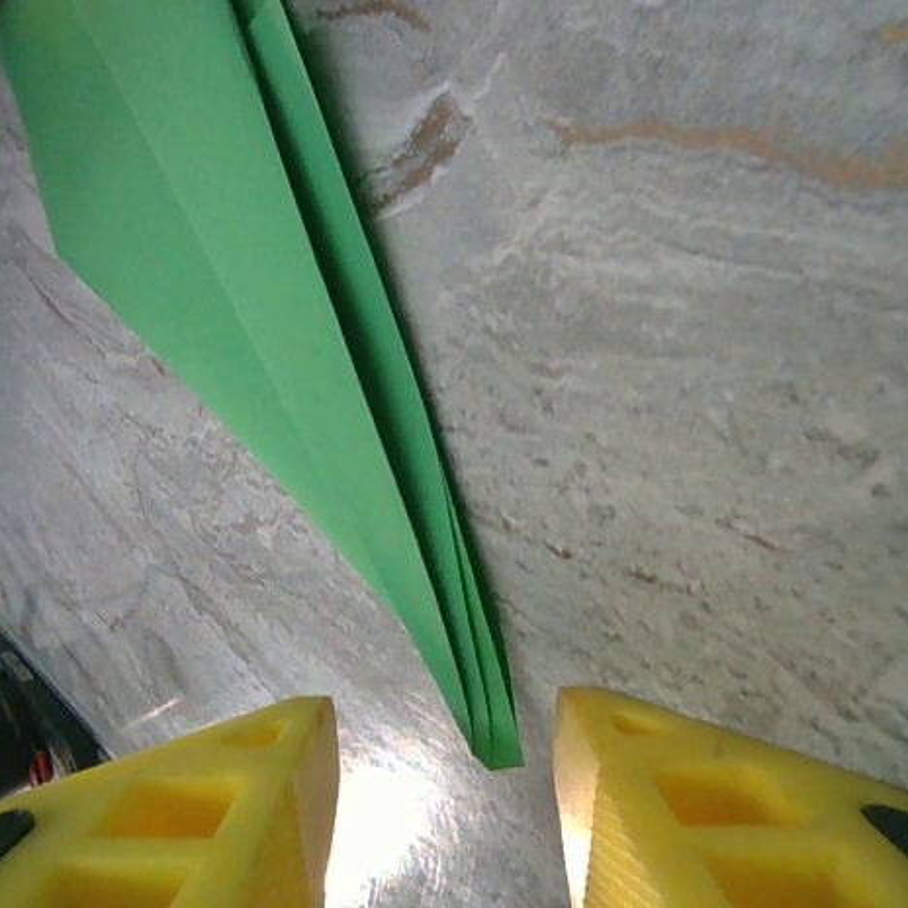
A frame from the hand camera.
What would it take, sideways and vertically, for the arm to point at the paper at 251,343?

3.0 centimeters left, then 3.5 centimeters up

Project the fingertip-to-paper at 251,343 vector onto the approach axis: how long is it?

4.3 centimeters

